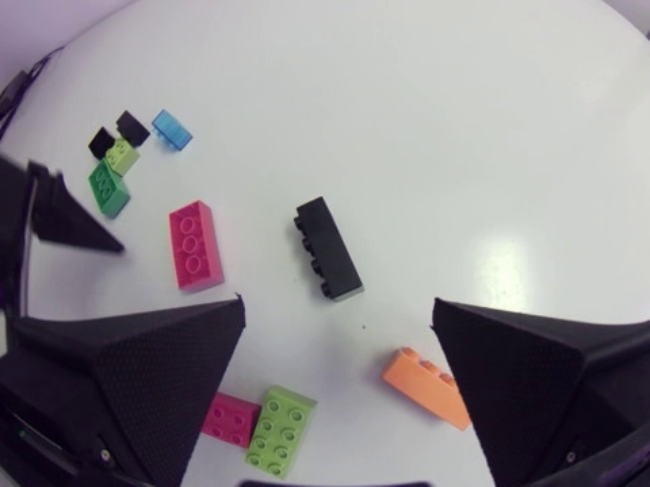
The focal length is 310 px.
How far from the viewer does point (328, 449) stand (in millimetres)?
183

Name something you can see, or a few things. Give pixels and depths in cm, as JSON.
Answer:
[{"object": "black brick", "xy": [328, 246], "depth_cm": 18.7}]

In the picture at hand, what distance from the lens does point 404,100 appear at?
0.239 metres

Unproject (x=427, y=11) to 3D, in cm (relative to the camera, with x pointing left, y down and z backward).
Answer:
(-11.4, -26.7, -26.7)

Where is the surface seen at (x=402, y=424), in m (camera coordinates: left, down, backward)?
(-0.051, 0.124, -0.179)

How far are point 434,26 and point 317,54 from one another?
0.134m

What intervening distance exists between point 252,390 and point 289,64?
29.7 centimetres

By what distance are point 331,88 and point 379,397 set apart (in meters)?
0.256

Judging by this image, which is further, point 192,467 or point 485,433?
point 192,467

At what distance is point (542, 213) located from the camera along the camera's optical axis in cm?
19.5

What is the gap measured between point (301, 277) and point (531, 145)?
0.218m

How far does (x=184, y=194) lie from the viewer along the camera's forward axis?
0.255 meters

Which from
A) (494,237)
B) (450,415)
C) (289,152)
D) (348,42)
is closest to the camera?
(450,415)

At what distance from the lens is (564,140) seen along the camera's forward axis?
0.203 meters

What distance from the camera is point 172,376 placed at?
0.214 ft

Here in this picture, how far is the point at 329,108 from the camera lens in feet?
0.818

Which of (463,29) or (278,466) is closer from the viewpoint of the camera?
(278,466)

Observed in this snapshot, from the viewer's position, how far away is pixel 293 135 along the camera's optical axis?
24.8cm
